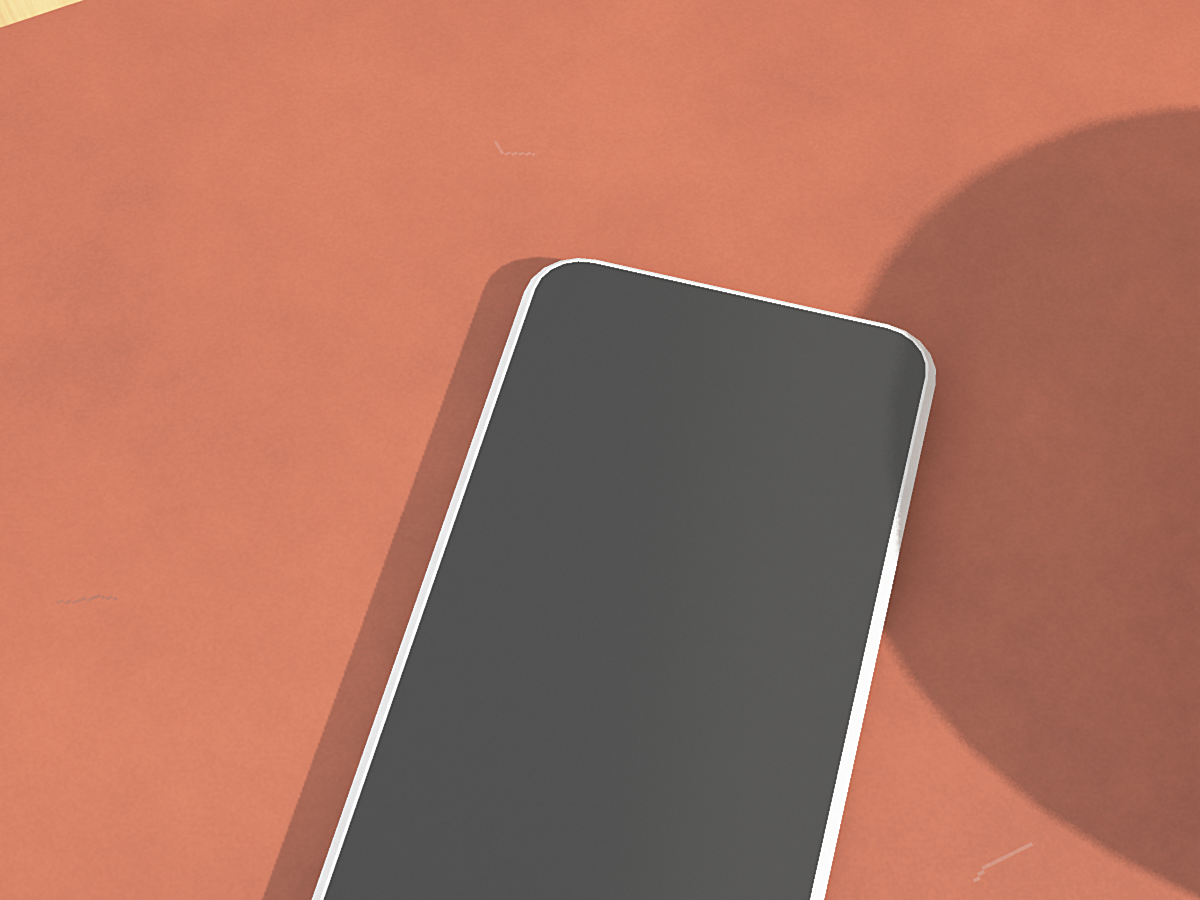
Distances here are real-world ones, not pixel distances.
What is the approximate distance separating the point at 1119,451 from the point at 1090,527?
1.7cm

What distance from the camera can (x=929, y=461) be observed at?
37.5 cm

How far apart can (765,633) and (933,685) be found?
0.096 feet

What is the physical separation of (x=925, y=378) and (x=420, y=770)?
0.364ft

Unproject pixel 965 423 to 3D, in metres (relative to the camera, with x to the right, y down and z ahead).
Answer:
(0.063, -0.005, 0.380)

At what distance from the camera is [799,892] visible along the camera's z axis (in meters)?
0.32

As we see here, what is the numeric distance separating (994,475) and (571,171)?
9.8cm

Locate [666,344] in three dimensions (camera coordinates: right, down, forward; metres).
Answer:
(0.011, -0.018, 0.377)

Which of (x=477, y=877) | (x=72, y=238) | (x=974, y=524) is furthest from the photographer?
(x=72, y=238)

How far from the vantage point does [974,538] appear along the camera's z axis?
36.7 cm

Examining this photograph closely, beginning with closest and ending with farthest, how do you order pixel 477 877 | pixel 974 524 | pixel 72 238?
pixel 477 877 < pixel 974 524 < pixel 72 238

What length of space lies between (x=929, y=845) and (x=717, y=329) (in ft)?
0.32

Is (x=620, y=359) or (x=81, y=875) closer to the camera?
(x=81, y=875)

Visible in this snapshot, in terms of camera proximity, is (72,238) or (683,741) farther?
(72,238)

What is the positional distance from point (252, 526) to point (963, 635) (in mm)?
119

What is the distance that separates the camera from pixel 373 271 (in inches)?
15.53

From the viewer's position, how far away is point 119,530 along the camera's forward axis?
365 mm

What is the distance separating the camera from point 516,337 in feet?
1.24

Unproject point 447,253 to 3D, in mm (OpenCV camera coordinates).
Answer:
(-28, -36, 397)

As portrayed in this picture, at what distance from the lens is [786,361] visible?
1.233ft

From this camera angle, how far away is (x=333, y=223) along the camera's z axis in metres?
0.40

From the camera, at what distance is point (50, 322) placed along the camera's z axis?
1.269ft
